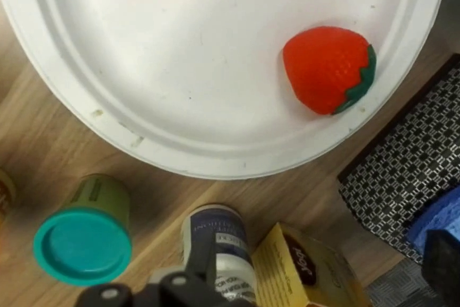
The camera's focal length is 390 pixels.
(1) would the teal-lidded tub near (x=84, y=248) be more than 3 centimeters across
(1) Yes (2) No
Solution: 1
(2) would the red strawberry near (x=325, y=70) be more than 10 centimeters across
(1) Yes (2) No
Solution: 2
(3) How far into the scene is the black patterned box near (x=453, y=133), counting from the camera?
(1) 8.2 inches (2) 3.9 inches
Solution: 1
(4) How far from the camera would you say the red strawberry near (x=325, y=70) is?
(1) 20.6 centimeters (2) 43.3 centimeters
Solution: 1
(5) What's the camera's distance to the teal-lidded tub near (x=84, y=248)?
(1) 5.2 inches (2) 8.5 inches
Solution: 2
